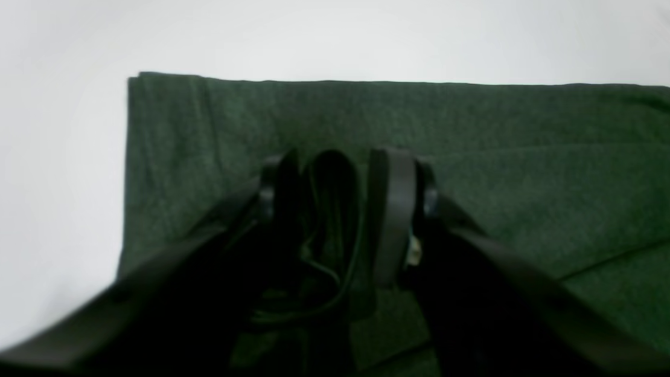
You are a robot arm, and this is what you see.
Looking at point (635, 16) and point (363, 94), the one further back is point (635, 16).
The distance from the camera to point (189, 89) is thirteen centimetres.
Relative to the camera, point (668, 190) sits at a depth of eighteen centimetres.
